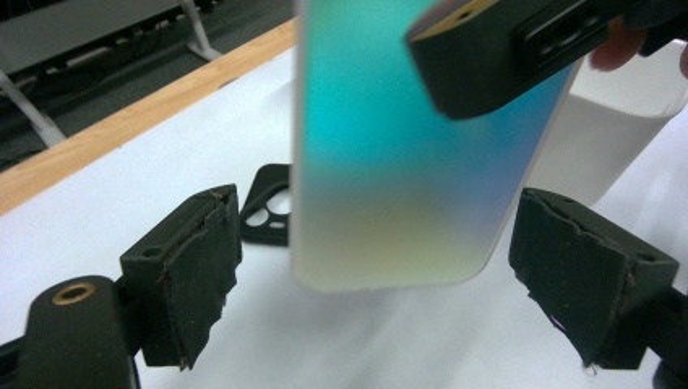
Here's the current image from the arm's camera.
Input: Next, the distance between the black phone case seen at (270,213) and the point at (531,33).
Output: Roughly 8.6 inches in a straight line.
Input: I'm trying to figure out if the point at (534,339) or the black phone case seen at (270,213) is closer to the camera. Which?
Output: The point at (534,339), it seems.
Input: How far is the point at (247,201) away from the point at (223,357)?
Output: About 4.5 inches apart.
